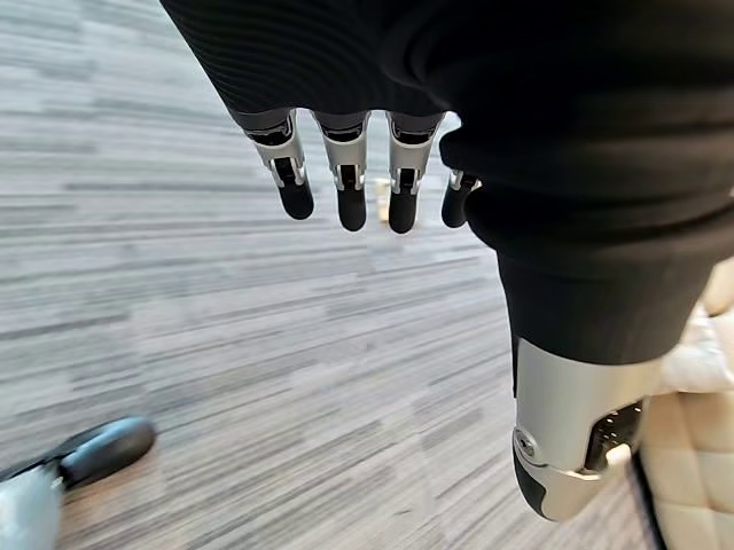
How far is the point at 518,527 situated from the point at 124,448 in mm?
896

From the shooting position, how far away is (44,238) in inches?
20.22

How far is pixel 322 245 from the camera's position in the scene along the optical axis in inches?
29.87

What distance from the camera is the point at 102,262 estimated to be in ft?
1.784

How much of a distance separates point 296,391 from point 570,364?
25.36 inches

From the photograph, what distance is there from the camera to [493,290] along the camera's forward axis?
1.050 metres

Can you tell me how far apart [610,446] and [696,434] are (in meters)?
1.413

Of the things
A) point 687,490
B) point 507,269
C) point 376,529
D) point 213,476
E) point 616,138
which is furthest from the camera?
point 687,490

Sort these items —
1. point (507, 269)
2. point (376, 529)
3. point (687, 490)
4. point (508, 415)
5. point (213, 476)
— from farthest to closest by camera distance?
1. point (687, 490)
2. point (508, 415)
3. point (376, 529)
4. point (213, 476)
5. point (507, 269)

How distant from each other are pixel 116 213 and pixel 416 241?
24.44 inches

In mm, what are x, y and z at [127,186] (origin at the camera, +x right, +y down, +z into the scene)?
(-403, -177, 586)

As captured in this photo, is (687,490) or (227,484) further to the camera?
(687,490)

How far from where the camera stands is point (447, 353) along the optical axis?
2.944 feet

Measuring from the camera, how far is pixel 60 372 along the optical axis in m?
0.488

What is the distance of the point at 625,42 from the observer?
0.137ft

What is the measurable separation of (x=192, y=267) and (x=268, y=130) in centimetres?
55.9

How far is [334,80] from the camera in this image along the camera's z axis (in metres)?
0.077

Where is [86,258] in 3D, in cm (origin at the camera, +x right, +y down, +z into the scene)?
(-42.9, -5.4, 53.5)

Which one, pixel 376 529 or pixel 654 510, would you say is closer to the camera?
pixel 376 529

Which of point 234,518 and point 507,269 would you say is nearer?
point 507,269

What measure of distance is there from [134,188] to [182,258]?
13.4cm

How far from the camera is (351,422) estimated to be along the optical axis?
709 millimetres

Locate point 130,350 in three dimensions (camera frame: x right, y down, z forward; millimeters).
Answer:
(-366, 83, 537)
